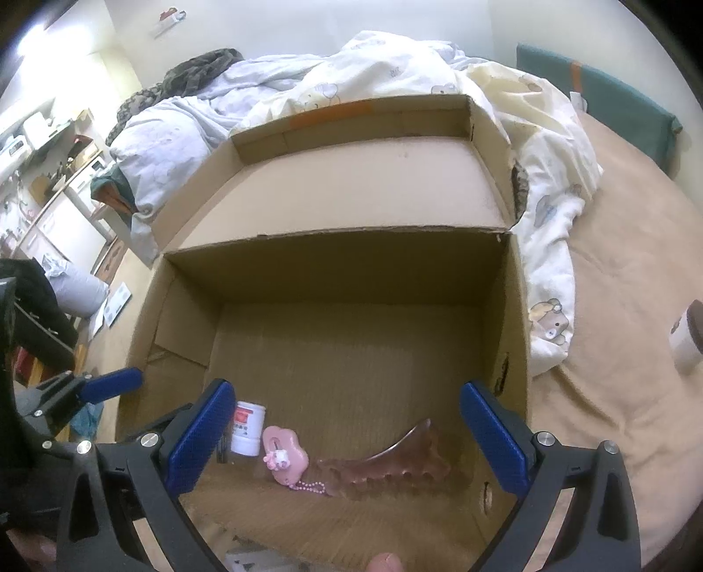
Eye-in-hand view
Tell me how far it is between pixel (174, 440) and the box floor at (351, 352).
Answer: 179 mm
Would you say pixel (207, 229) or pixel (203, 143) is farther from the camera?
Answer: pixel (203, 143)
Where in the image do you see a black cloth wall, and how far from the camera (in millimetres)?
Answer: I can't tell, because I don't see any black cloth wall.
